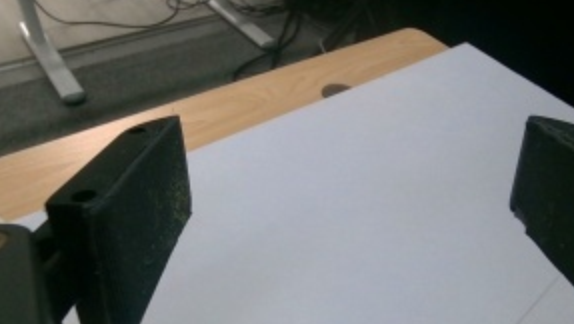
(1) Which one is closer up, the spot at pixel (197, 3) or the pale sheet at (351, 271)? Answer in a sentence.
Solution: Between the spot at pixel (197, 3) and the pale sheet at (351, 271), the one that comes first in depth is the pale sheet at (351, 271).
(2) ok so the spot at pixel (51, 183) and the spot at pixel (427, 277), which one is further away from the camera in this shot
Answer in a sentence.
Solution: Between the spot at pixel (51, 183) and the spot at pixel (427, 277), the more distant from the lens is the spot at pixel (51, 183).
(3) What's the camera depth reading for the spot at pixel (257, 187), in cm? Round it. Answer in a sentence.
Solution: Seen from the camera, the spot at pixel (257, 187) lies at a depth of 40 centimeters.
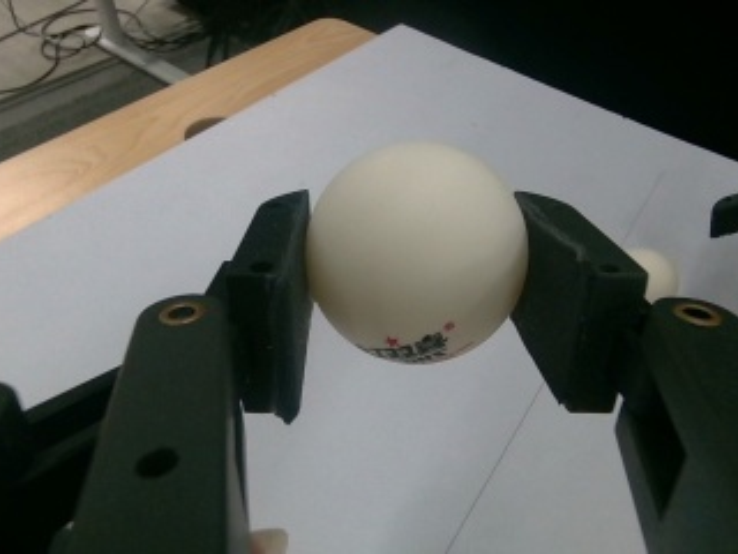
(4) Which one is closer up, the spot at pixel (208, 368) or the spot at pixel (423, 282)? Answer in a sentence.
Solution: Between the spot at pixel (208, 368) and the spot at pixel (423, 282), the one that comes first in depth is the spot at pixel (208, 368).
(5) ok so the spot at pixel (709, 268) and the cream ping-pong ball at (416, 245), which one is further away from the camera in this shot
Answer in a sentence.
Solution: Between the spot at pixel (709, 268) and the cream ping-pong ball at (416, 245), the more distant from the lens is the spot at pixel (709, 268).
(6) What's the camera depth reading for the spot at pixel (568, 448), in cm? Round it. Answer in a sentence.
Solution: Seen from the camera, the spot at pixel (568, 448) lies at a depth of 24 centimeters.
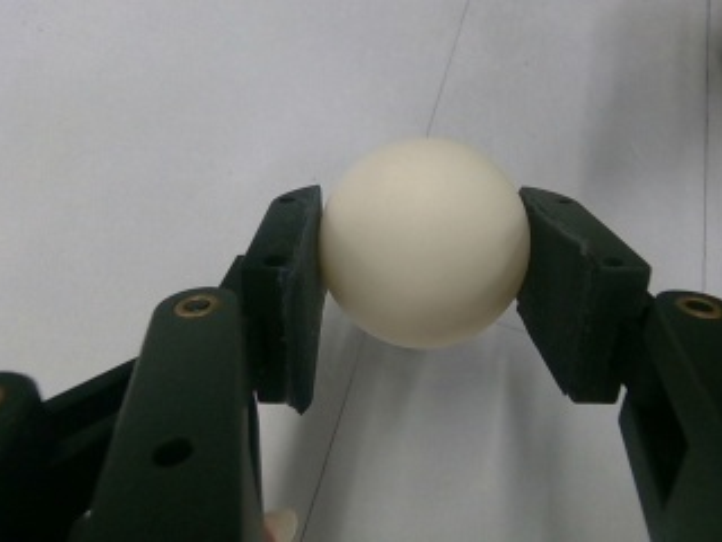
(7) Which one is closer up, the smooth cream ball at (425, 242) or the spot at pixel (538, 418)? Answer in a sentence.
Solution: Between the smooth cream ball at (425, 242) and the spot at pixel (538, 418), the one that comes first in depth is the smooth cream ball at (425, 242).
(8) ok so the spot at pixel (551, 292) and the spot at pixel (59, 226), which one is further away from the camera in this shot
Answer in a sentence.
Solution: Between the spot at pixel (551, 292) and the spot at pixel (59, 226), the more distant from the lens is the spot at pixel (59, 226).
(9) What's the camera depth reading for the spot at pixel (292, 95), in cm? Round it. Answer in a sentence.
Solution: Seen from the camera, the spot at pixel (292, 95) lies at a depth of 16 centimeters.
